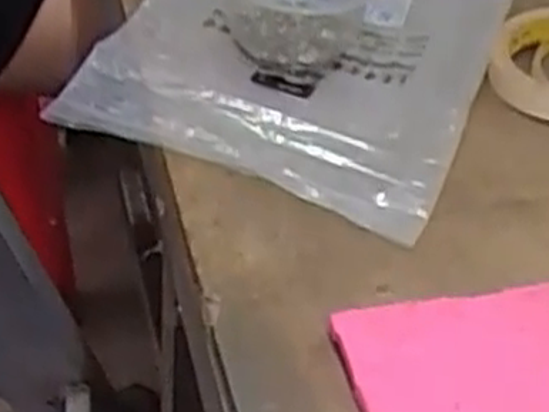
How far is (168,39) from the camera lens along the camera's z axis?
67.4 centimetres

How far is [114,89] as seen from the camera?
64.2 cm

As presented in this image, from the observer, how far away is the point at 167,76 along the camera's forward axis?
0.645 metres

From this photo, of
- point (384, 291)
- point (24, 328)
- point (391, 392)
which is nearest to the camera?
point (391, 392)

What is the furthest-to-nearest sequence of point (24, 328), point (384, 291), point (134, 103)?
point (24, 328) > point (134, 103) > point (384, 291)

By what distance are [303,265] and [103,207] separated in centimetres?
91.1

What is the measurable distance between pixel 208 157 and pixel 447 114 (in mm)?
150

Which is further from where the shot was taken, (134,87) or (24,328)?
(24,328)

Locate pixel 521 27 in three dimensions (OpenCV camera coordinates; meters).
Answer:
(0.168, -0.122, 0.692)

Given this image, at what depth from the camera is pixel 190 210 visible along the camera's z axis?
1.892 feet

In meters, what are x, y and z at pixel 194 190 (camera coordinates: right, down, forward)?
(-0.046, -0.009, 0.589)

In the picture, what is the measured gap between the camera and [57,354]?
1.065 metres

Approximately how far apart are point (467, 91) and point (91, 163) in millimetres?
883

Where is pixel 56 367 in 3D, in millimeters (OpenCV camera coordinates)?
(-229, 169, 1082)

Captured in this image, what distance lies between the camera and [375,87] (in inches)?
26.22

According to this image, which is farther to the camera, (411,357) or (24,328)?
(24,328)

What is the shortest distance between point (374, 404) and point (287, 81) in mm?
249

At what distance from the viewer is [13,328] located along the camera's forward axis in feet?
3.389

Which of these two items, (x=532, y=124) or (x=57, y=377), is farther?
(x=57, y=377)

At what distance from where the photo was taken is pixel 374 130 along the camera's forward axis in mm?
630

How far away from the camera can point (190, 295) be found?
1.798ft

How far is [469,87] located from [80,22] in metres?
0.463

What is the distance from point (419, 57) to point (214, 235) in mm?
207
